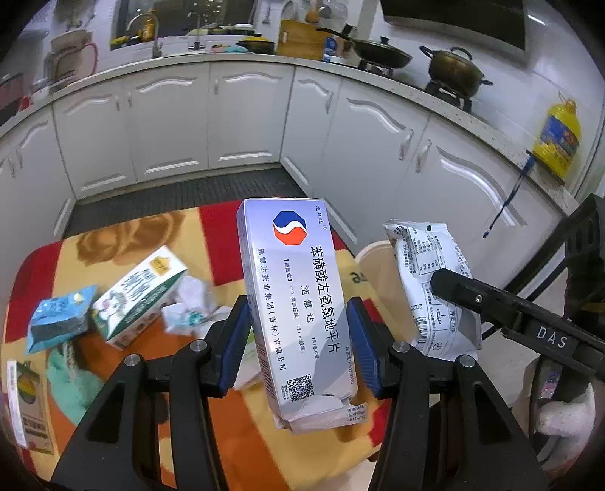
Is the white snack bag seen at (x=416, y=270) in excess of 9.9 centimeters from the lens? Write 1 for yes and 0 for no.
1
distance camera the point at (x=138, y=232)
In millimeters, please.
Maybe 285 millimeters.
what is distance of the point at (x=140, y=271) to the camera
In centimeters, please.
20.1 centimeters.
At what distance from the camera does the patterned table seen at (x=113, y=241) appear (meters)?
Maybe 0.264 meters.
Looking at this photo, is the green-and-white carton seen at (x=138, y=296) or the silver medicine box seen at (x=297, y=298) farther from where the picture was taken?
The green-and-white carton is deeper.
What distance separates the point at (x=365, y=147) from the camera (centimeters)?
The point at (x=365, y=147) sits about 76.9 centimeters away.
